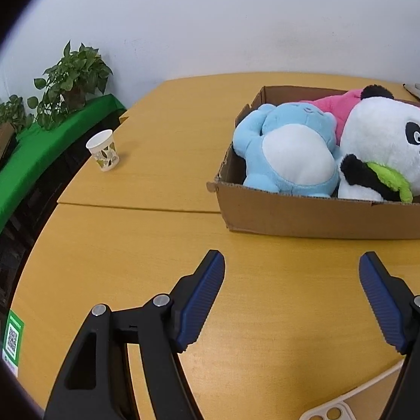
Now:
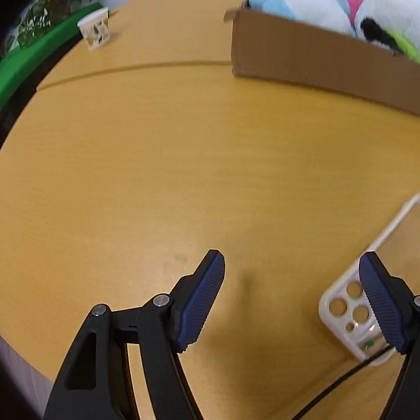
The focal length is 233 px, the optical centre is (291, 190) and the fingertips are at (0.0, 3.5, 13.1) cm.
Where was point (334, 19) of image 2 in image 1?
[314, 164]
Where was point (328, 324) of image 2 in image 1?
out of view
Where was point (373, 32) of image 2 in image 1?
[354, 172]
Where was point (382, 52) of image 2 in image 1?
[362, 204]
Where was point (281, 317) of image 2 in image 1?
out of view
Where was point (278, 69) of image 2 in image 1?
[265, 227]
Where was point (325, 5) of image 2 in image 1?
[303, 150]
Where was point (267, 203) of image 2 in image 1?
[261, 358]
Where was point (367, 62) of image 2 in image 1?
[348, 214]
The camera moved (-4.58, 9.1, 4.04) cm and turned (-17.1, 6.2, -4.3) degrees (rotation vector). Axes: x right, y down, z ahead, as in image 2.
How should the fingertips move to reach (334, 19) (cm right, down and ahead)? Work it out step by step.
Match in image 1: (314, 164)
Lens distortion: too large to triangulate
Depth by eye ≈ 20.7 cm
Right of the camera ≈ 4.9 cm
Down from the camera ≈ -19.4 cm
From the fingertips = (right, down, depth) - fingertips = (4.9, -19.4, 20.7) - (0.0, 3.5, 13.1) = (4.9, -22.9, 7.6) cm
Between the fingers? no
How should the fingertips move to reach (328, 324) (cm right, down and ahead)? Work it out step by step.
Match in image 1: out of view, so can't triangulate
Depth by eye ≈ 13.7 cm
Right of the camera ≈ 2.5 cm
Down from the camera ≈ 9.1 cm
From the fingertips = (right, down, depth) - fingertips = (2.5, 9.1, 13.7) - (0.0, 3.5, 13.1) = (2.5, 5.6, 0.6) cm
Between the fingers? no
